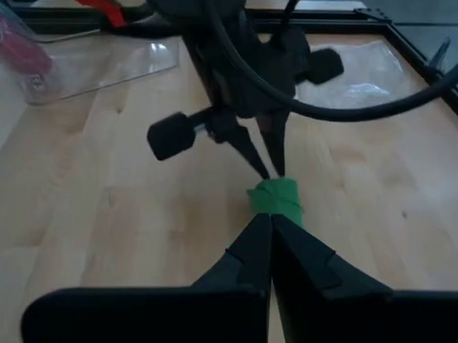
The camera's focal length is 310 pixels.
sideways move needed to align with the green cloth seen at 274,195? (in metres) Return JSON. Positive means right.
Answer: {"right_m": 0.019}
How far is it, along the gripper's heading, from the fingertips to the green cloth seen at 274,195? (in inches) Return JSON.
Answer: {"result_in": 6.0}
